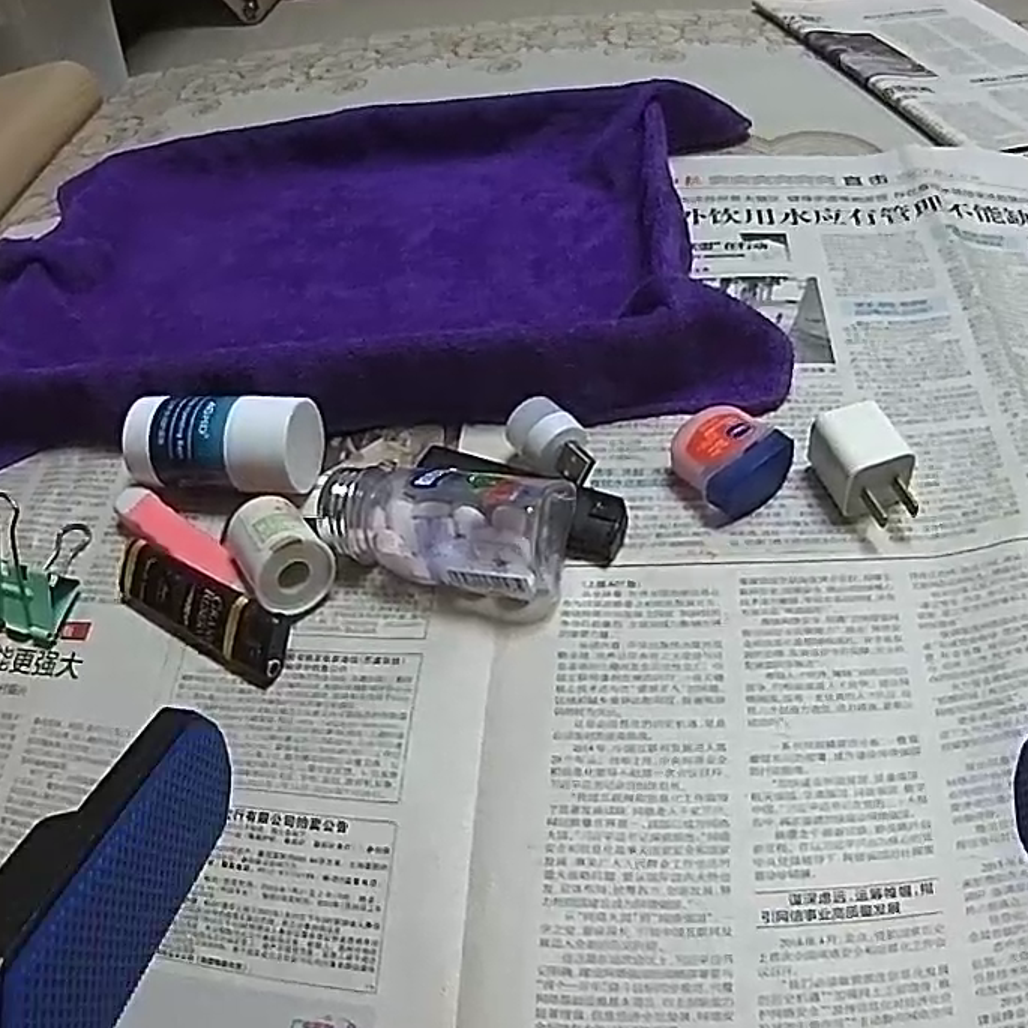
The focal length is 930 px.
Would the centre of the photo get closer to the white charger if the white charger were nudged slightly rightward? Answer in JSON.
Answer: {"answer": "no"}
If the arm picks up the white charger and sets it down on the green binder clip, is its sideways motion in the image rightward? Answer in JSON.
Answer: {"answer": "no"}
Does dragging the pink tube rightward take it away from the middle of the image? Answer in JSON.
Answer: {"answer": "no"}
